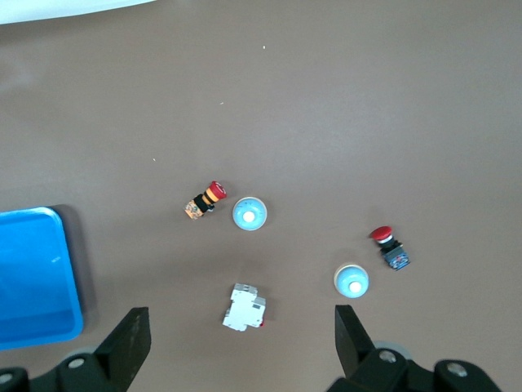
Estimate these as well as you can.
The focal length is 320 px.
[INFO] fingertips to the bells at (249, 215) along approach axis: 404 millimeters
